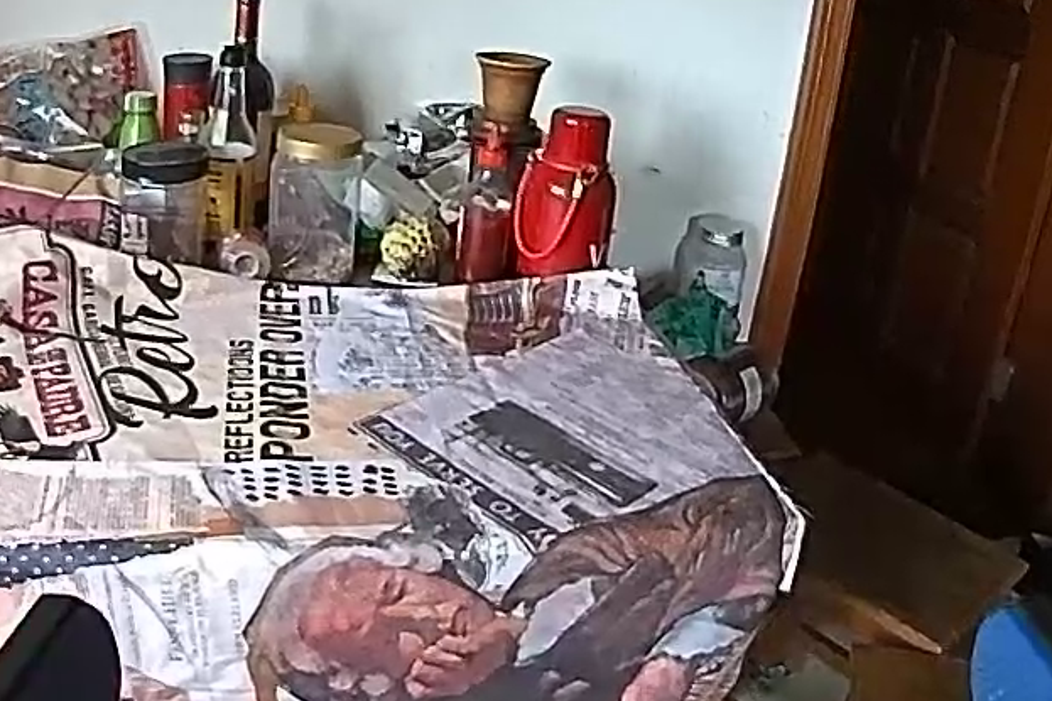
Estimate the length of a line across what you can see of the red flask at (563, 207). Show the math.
Actual span ≈ 17.1 cm
Edges: (563, 107), (563, 272)
Apparent span = 272 - 107 = 165 px
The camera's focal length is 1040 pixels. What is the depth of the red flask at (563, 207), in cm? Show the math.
Distance from the camera = focal length × actual span / apparent span = 1040 × 17.1 / 165 = 107.8 cm
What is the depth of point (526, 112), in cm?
113.3
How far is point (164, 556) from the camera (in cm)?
64.2
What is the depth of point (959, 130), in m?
2.13
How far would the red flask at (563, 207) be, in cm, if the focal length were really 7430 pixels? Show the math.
Distance from the camera = focal length × actual span / apparent span = 7430 × 17.1 / 165 = 770.0 cm
